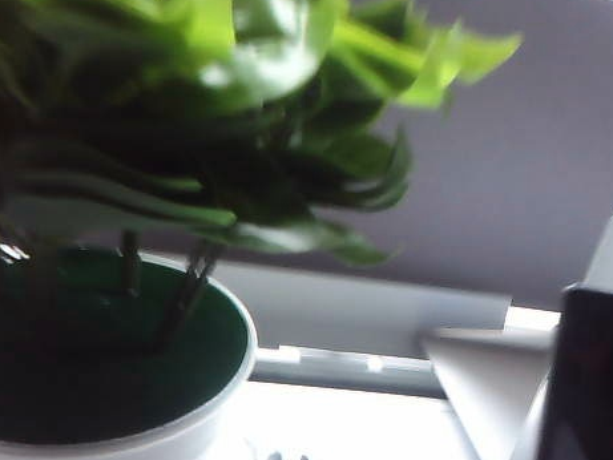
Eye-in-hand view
> Compute the depth of point column 51, row 117 in camera coordinates. In centimeters, please. Format: JSON
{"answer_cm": 18.3}
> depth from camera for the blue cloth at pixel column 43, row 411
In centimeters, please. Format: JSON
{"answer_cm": null}
> Point to the green plant. Format: JSON
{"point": [176, 91]}
> How far into the scene is point column 463, row 164, counting from the camera? In centimeters, please. Format: JSON
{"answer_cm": 54.0}
